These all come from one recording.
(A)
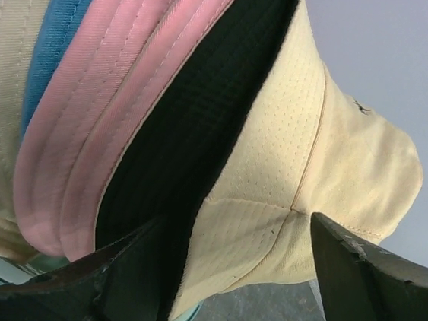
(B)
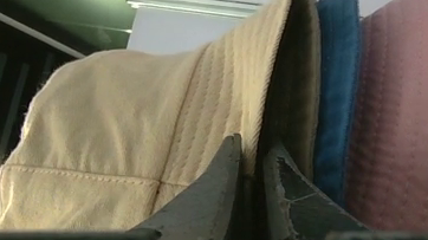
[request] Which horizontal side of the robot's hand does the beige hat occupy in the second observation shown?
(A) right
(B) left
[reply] (B)
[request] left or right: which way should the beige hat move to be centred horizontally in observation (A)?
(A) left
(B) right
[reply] (A)
